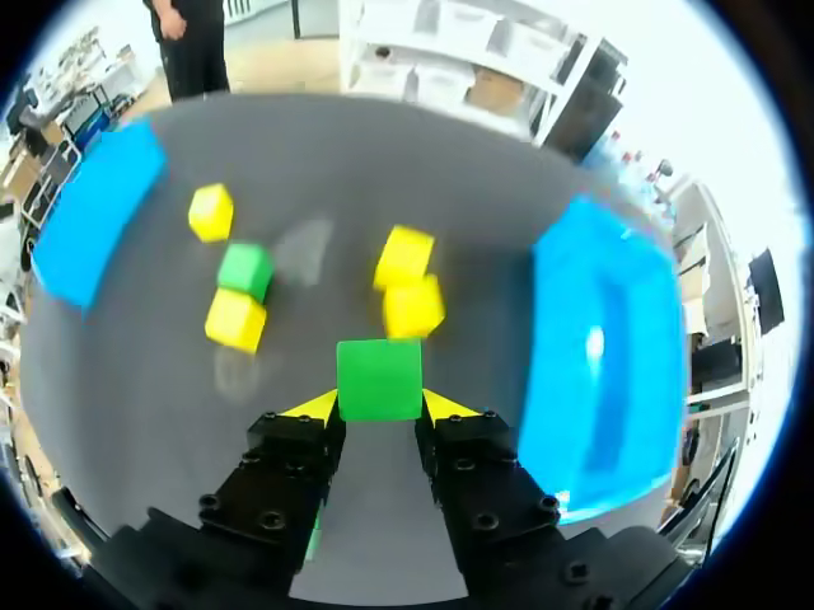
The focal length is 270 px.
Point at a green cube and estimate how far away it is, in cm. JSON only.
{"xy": [380, 379], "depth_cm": 10.7}
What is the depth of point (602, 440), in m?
0.164
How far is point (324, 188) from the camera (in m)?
0.225
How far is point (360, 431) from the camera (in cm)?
16.5
